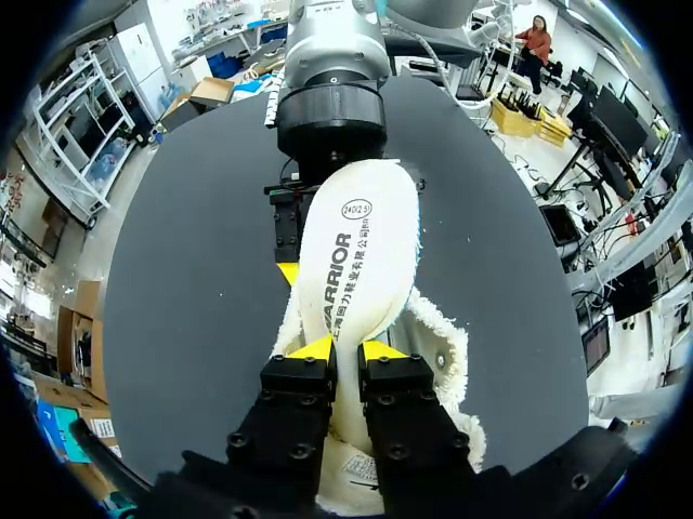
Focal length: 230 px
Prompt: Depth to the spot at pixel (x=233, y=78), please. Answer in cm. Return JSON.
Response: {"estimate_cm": 241.5}

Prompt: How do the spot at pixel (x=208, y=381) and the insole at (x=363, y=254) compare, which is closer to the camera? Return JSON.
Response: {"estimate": "insole at (x=363, y=254)"}

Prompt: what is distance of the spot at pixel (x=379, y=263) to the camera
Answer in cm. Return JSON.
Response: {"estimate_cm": 8.7}

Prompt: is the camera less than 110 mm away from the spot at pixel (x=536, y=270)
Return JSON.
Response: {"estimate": false}

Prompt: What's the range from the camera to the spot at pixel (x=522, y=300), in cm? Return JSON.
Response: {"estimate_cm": 18.9}

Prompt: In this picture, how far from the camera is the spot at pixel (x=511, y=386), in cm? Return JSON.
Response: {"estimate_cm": 15.2}

